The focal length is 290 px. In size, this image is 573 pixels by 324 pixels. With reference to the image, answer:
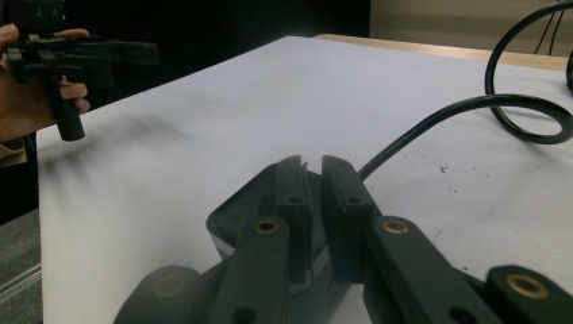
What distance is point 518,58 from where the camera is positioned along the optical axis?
41.2 centimetres

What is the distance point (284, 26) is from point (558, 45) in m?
1.03

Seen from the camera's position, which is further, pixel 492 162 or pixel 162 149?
pixel 162 149

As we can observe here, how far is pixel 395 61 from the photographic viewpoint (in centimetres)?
41.7

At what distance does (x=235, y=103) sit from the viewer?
0.40 m

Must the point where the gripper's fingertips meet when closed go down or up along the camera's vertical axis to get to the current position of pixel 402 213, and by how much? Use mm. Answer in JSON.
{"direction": "down", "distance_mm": 29}

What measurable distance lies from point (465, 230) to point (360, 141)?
0.12 meters

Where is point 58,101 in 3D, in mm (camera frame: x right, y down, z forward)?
(-247, -65, 317)

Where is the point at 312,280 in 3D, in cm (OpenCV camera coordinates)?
(1.0, 4.2, 10.5)

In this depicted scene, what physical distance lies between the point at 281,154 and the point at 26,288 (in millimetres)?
1371

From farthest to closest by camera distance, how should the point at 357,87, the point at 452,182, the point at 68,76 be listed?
the point at 357,87 > the point at 68,76 > the point at 452,182

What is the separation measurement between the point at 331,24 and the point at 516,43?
0.74 metres

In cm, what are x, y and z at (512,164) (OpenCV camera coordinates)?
(16.9, 0.2, 21.7)

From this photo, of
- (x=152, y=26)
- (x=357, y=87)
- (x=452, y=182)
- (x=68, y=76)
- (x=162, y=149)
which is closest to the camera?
(x=452, y=182)

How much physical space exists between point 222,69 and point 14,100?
0.30 meters

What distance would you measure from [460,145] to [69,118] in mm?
400

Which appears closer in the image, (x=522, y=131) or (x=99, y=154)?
(x=522, y=131)

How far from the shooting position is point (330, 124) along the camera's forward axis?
0.31m

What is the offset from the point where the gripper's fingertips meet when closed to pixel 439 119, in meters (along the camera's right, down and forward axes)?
(0.087, -0.033, 0.070)

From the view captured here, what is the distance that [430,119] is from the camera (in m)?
0.18

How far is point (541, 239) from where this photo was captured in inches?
6.57

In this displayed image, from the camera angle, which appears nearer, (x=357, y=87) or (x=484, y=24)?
(x=357, y=87)

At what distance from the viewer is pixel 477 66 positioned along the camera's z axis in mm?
360

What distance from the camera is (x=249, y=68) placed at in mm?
508

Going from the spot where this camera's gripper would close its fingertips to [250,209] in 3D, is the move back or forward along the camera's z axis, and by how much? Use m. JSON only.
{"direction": "forward", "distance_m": 0.033}

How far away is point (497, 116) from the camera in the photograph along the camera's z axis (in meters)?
0.26

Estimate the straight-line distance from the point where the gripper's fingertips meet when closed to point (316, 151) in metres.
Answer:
0.17
